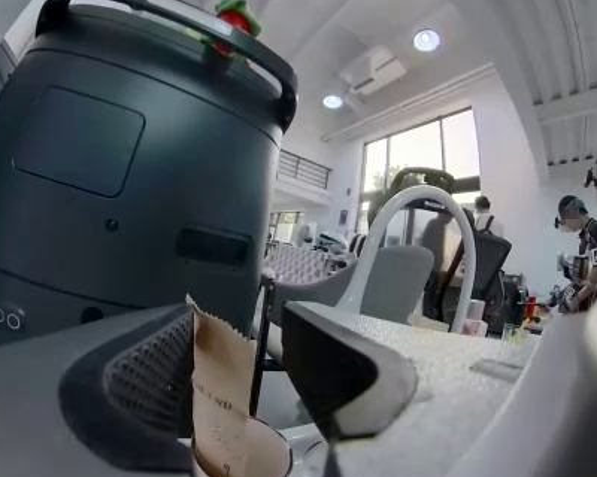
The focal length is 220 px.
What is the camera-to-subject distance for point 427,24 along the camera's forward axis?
3.06 metres

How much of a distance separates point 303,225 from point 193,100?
6479mm

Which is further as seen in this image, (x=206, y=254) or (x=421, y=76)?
(x=421, y=76)

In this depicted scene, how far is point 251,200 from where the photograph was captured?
0.36m

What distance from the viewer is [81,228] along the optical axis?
0.19 metres

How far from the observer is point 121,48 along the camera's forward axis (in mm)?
180

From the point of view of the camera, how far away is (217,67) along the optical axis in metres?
0.28

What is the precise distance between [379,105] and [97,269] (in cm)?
640.2

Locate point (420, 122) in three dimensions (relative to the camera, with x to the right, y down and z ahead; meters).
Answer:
(3.138, -2.664, 5.001)

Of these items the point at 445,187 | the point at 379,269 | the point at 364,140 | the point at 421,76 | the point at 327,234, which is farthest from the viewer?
the point at 364,140

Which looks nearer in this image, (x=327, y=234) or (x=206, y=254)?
(x=206, y=254)

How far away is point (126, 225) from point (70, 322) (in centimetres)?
15.1

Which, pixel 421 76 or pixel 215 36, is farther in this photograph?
pixel 421 76

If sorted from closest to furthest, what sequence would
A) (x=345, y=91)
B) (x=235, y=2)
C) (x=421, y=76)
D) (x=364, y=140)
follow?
(x=235, y=2)
(x=421, y=76)
(x=345, y=91)
(x=364, y=140)

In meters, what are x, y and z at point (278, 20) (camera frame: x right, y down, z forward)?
(-0.169, -4.629, 3.460)

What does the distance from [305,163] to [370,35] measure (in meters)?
3.85

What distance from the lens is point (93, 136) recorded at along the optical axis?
18.5 cm

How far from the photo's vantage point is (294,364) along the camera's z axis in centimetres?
9.7

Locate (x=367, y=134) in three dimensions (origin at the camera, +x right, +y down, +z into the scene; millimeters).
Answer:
(2122, -2899, 6157)

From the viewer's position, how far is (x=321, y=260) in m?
2.51

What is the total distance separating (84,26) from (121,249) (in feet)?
1.14

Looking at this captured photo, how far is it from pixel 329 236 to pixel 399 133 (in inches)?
173.29

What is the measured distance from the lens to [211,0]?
2.84 meters
